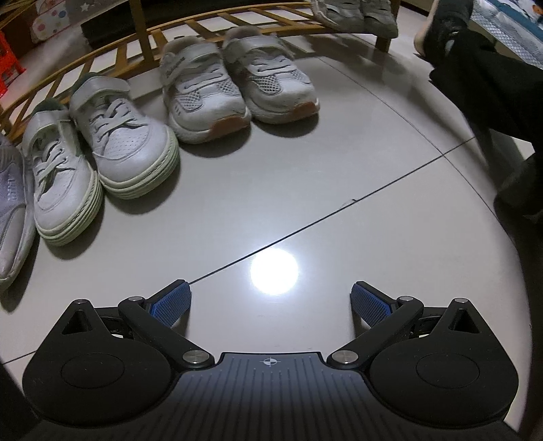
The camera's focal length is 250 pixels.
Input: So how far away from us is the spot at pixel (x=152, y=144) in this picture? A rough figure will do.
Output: 17 cm
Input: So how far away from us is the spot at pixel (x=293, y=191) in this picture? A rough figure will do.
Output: 20 cm
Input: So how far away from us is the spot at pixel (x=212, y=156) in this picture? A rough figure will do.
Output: 22 cm
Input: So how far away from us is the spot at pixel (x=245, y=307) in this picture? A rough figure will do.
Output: 16 cm
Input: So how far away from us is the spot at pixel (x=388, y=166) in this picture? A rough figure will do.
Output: 22 cm
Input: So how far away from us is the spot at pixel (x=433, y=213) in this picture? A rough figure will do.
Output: 20 cm
